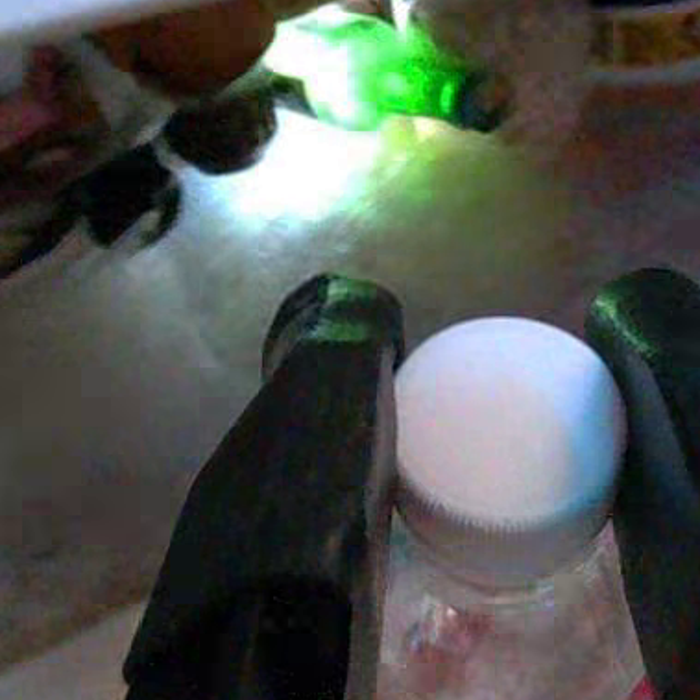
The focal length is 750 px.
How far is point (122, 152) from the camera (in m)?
0.326
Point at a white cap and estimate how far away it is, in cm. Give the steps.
Pixel: (512, 412)
Endpoints: (508, 318), (515, 583)
Apparent span = √((515 − 508)² + (583 − 318)²) = 265 px
Actual span ≈ 2.9 cm
Depth = focal length × actual span / apparent span = 750 × 2.9 / 265 = 8.2 cm
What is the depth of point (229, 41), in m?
0.322
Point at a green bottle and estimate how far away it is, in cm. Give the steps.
Pixel: (364, 71)
Endpoints: (372, 129), (399, 32)
Apparent span = √((399 − 372)² + (129 − 32)²) = 101 px
Actual span ≈ 5.3 cm
Depth = focal length × actual span / apparent span = 750 × 5.3 / 101 = 39.4 cm
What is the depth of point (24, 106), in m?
0.303
